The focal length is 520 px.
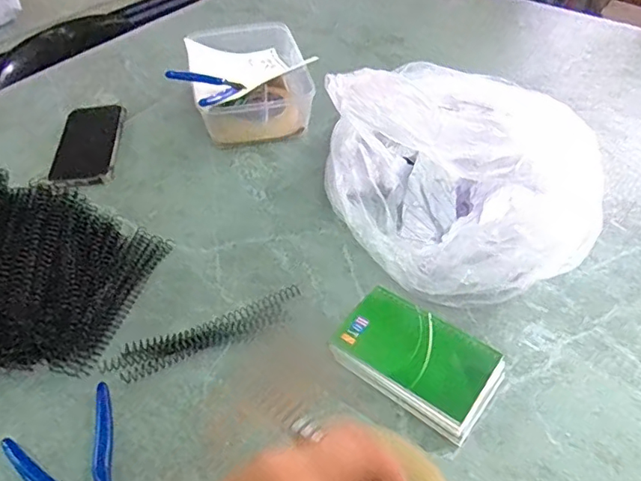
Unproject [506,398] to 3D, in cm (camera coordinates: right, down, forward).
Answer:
(16.2, 13.7, 45.7)

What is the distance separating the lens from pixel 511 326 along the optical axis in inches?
20.06

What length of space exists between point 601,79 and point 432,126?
0.556 metres

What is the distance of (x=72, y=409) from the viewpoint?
1.497ft

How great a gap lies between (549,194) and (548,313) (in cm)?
13.3

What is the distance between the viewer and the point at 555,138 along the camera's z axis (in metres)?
0.468

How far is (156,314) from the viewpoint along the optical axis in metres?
0.522

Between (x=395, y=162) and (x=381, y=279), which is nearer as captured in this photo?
(x=381, y=279)

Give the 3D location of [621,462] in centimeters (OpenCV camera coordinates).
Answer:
(23.9, 17.6, 41.7)

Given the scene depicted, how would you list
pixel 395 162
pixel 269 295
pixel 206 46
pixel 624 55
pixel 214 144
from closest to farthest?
pixel 269 295 < pixel 395 162 < pixel 214 144 < pixel 206 46 < pixel 624 55

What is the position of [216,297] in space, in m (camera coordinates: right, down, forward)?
(-0.106, 0.058, 0.534)

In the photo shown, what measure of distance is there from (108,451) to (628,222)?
1.942 feet

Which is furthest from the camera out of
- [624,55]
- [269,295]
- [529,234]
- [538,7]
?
[538,7]

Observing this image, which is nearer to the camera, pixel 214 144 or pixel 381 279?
pixel 381 279

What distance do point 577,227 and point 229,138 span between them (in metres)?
0.460

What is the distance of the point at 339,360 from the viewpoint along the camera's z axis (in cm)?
45.4

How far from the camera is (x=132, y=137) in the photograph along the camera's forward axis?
75.5cm

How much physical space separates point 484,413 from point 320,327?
0.165 meters

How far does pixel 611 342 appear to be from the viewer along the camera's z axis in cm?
49.6

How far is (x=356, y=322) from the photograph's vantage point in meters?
0.477

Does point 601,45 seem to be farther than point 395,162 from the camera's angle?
Yes

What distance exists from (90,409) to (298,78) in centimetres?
51.6

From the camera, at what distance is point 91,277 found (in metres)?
0.525
